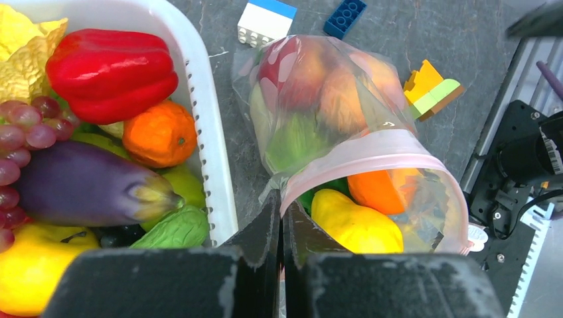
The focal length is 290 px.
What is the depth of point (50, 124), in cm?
22.5
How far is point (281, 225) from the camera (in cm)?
10.2
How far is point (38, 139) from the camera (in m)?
0.205
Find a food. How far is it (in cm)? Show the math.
Location: (110, 85)
Edge pixels: (96, 29), (126, 119)
Span in the image = √((126 - 96)² + (119 - 29)²) = 95 px
Real span ≈ 7.7 cm
Distance from the camera = focal length × real span / span in the image = 290 × 7.7 / 95 = 23.5 cm
